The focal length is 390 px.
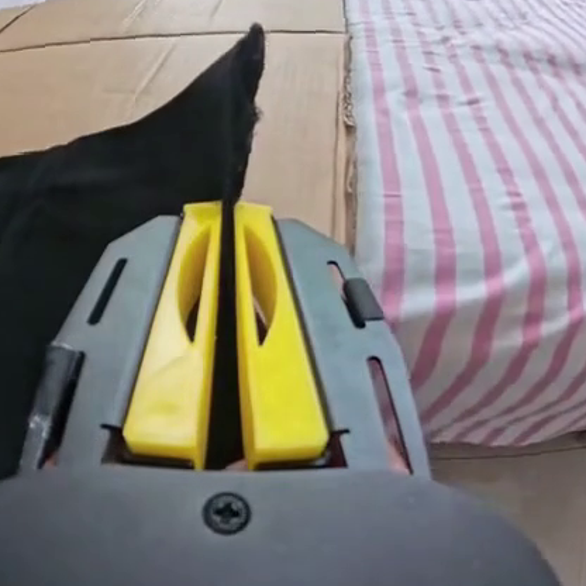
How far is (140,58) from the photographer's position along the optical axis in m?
0.494

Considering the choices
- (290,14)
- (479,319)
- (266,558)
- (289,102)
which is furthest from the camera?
(290,14)

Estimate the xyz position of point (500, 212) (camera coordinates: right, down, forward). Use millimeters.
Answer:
(208, -70, 362)

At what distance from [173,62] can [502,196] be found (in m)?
0.465

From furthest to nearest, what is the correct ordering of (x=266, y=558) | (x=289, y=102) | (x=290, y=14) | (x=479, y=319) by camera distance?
1. (x=290, y=14)
2. (x=289, y=102)
3. (x=479, y=319)
4. (x=266, y=558)

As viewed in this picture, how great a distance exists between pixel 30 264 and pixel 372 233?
301 mm

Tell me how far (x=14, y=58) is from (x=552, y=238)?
0.881 meters

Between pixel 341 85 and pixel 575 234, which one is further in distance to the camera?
pixel 341 85

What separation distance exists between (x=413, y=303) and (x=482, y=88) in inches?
14.50

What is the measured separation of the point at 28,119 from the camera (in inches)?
16.53

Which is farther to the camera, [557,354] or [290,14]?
[290,14]

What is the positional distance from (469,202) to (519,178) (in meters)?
0.082

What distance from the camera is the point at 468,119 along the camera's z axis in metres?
0.442

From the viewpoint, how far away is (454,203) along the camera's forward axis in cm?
36.7

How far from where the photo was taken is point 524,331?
32.4 cm

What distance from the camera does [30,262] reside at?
0.286m

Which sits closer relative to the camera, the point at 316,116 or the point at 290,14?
the point at 316,116

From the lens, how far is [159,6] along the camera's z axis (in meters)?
0.605

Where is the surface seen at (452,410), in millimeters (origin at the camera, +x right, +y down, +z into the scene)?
(168, 127, 401)

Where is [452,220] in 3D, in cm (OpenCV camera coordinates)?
(15.2, -6.2, 35.6)

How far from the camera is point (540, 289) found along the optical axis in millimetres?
324

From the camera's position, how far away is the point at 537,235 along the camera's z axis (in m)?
0.346

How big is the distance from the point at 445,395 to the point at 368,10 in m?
0.664
